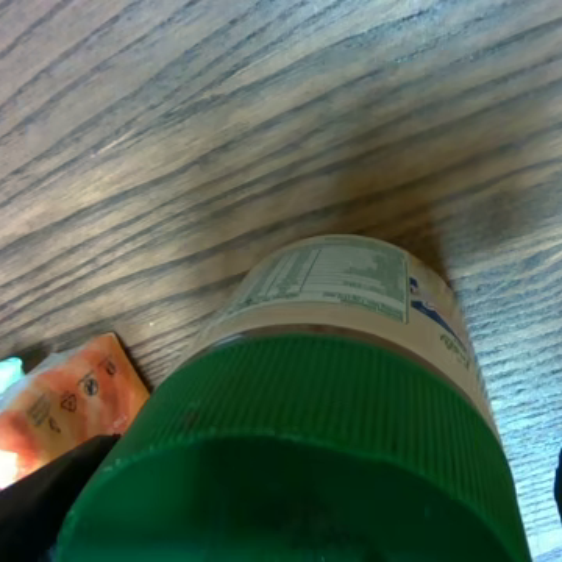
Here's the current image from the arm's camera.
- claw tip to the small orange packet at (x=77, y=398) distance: 3.1 in
